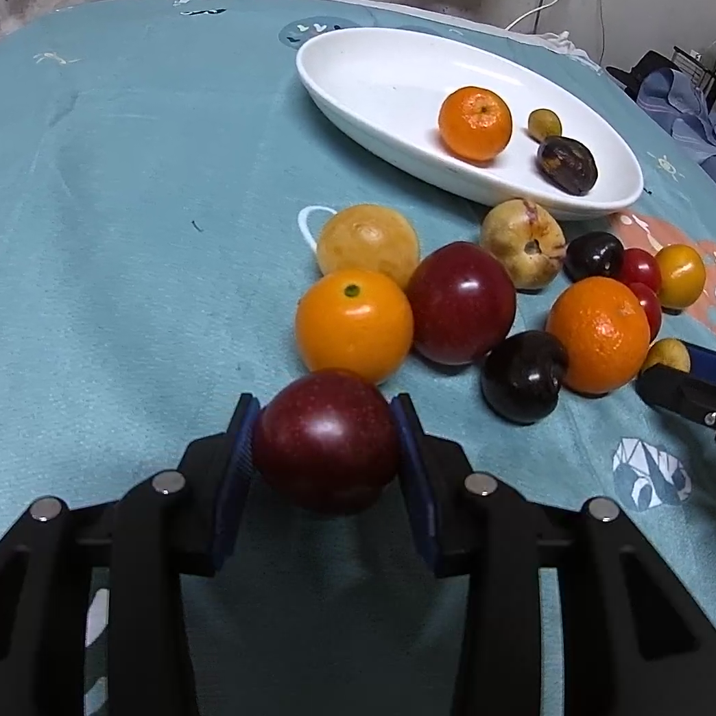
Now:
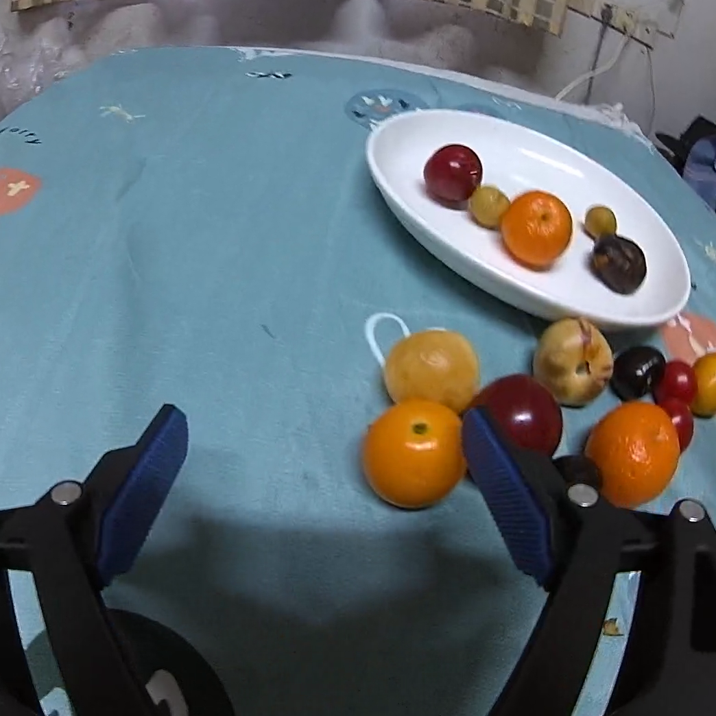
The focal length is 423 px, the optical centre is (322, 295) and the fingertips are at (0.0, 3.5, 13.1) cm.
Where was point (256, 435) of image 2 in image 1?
[186, 328]
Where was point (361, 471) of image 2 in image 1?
[296, 352]
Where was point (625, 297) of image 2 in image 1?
[577, 196]
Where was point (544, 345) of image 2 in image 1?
[489, 226]
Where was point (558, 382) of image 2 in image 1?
[507, 262]
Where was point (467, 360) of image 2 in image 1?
[404, 232]
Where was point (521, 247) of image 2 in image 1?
[461, 143]
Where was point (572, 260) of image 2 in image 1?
[517, 160]
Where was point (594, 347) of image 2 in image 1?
[543, 224]
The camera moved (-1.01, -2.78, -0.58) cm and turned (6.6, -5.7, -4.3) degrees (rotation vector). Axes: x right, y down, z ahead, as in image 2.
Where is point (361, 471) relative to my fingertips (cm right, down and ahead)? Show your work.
Match in image 1: (296, 352)
Lens distortion: too large to triangulate
Depth by eye ≈ 14.5 cm
Right of the camera ≈ 1.4 cm
Down from the camera ≈ 6.5 cm
From the fingertips = (right, down, depth) - fingertips = (1.4, 6.5, 14.5) - (0.0, 3.5, 13.1) = (1.4, 3.0, 1.4) cm
If I closed now, would that point be between the fingertips? no
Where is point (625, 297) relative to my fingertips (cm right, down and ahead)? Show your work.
Match in image 1: (577, 196)
Lens distortion: too large to triangulate
Depth by eye ≈ 22.6 cm
Right of the camera ≈ 20.0 cm
Down from the camera ≈ 0.2 cm
From the fingertips = (right, down, depth) - fingertips = (20.0, 0.2, 22.6) - (0.0, 3.5, 13.1) = (20.0, -3.3, 9.5) cm
If I closed now, would that point be between the fingertips? no
